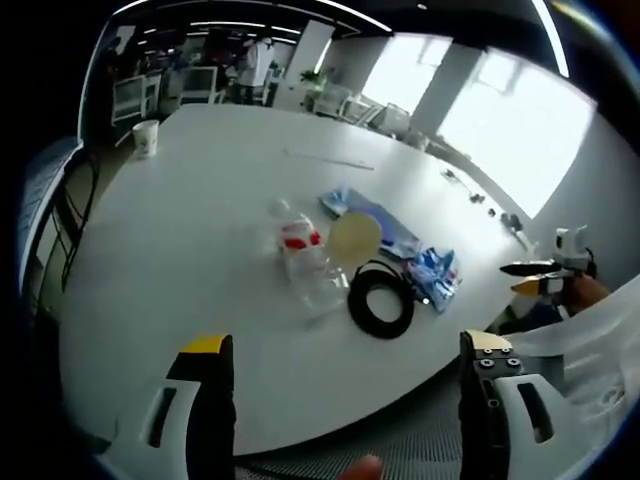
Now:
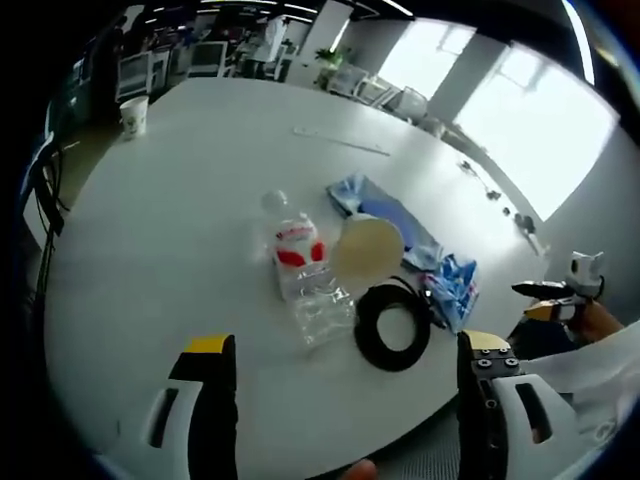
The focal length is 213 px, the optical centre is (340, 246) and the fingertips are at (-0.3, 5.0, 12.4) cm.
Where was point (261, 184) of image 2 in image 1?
[260, 195]
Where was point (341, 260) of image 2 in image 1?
[333, 251]
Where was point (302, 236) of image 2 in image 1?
[302, 228]
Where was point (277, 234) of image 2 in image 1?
[283, 228]
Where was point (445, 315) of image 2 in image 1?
[427, 293]
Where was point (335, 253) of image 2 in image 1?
[328, 246]
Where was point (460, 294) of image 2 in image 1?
[440, 277]
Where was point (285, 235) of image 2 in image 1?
[289, 228]
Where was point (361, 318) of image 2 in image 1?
[352, 295]
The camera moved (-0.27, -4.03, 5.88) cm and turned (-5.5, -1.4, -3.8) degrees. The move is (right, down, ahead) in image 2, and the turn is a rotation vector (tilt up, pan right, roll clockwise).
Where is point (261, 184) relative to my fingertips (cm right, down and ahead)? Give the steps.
In image 1: (260, 195)
Lens distortion: too large to triangulate
Depth by eye: about 29.7 cm
Right of the camera: about -12.0 cm
Down from the camera: about -9.4 cm
Offset = (right, down, depth) - fingertips = (-12.0, -9.4, 29.7) - (-0.3, 5.0, 12.4) = (-11.7, -14.4, 17.3) cm
Between the fingers? no
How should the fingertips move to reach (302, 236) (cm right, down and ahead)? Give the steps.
In image 1: (302, 228)
Lens distortion: small
With the camera's turn undone = (302, 228) rotated by (5.5, 1.4, 3.8) degrees = (309, 205)
Parallax in y = 205 - 236 = -31 px
Pixels from centre = 205 - 246 = -41 px
Depth = (focal length * move down - pixels from centre * move ahead) / parallax = (213 * (-4.03) - (-41) * 5.88) / (-31) = (-858.39 - (-241.08)) / (-31) = -617.31 / (-31) = 19.9 cm
Right of the camera = (x - centre x) * depth / focal length = (302 - 340) * 19.9 / 213 = -3.6 cm
Down from the camera = (y - centre y) * depth / focal length = (236 - 246) * 19.9 / 213 = -0.9 cm
Offset = (right, down, depth) - fingertips = (-3.6, -0.9, 19.9) - (-0.3, 5.0, 12.4) = (-3.3, -5.9, 7.5) cm
Between the fingers? no
